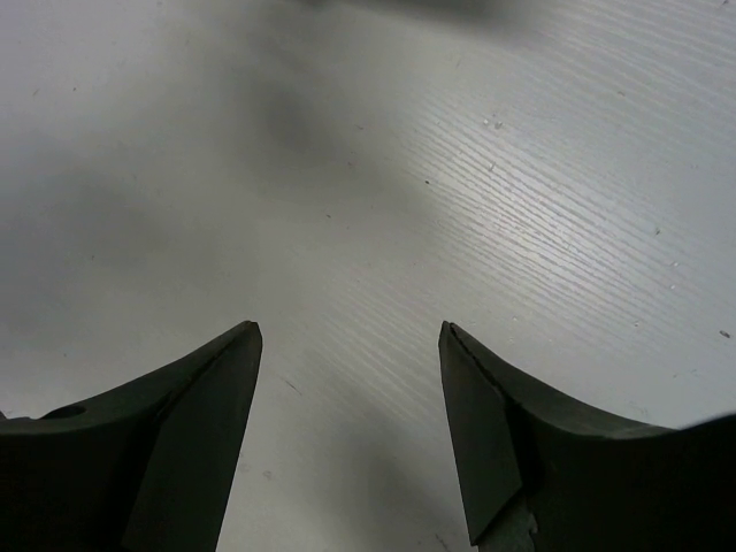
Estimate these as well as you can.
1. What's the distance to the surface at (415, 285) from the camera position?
roughly 9.2 inches
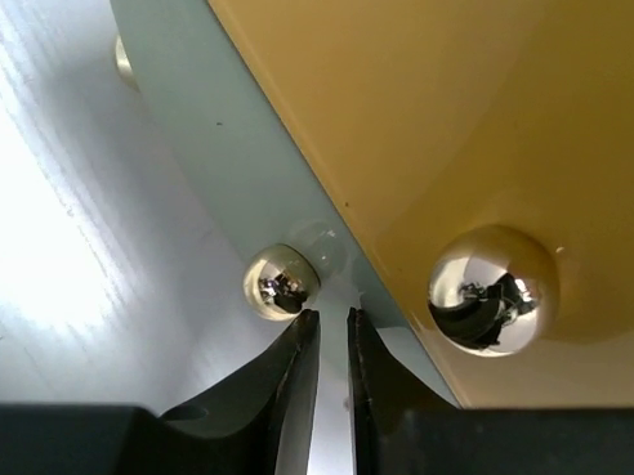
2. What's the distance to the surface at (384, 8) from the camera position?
roughly 3.0 inches
